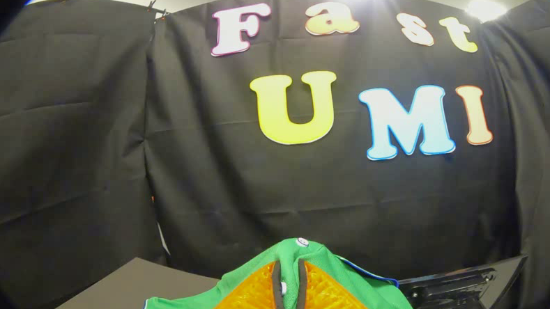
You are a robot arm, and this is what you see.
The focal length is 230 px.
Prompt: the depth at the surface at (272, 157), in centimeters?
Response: Depth: 85.7 cm.

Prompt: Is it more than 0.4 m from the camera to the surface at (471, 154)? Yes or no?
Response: yes

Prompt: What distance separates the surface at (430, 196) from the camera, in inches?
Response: It's about 28.9 in away.

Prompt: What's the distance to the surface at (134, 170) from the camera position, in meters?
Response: 0.744 m from the camera.

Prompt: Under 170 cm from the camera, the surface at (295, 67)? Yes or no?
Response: yes

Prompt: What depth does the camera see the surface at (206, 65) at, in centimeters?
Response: Close to 86.8 cm.

